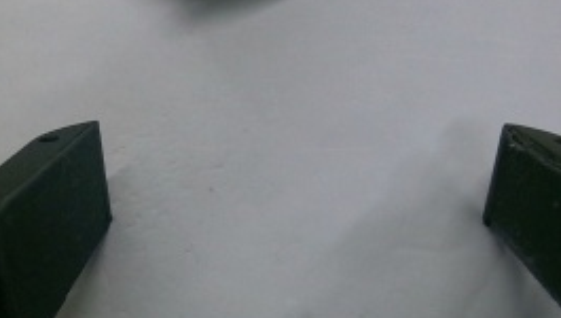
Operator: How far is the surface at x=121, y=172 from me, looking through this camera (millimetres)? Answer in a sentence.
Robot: The surface at x=121, y=172 is at a depth of 104 millimeters.
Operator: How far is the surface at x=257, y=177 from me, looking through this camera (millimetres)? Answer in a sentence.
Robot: The surface at x=257, y=177 is at a depth of 105 millimeters.
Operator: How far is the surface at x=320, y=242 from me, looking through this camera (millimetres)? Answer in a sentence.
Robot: The surface at x=320, y=242 is at a depth of 99 millimeters.
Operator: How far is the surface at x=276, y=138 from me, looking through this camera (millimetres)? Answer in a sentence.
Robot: The surface at x=276, y=138 is at a depth of 110 millimeters.
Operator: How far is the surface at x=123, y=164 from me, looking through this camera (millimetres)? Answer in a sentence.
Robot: The surface at x=123, y=164 is at a depth of 105 millimeters.
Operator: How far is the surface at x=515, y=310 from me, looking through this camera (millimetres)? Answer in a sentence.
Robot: The surface at x=515, y=310 is at a depth of 95 millimeters.
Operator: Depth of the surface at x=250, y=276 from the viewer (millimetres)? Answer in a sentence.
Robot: The distance between the lens and the surface at x=250, y=276 is 95 millimeters.
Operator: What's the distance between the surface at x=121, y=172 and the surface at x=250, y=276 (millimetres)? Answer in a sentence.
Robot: distance from the surface at x=121, y=172 to the surface at x=250, y=276 is roughly 38 millimeters
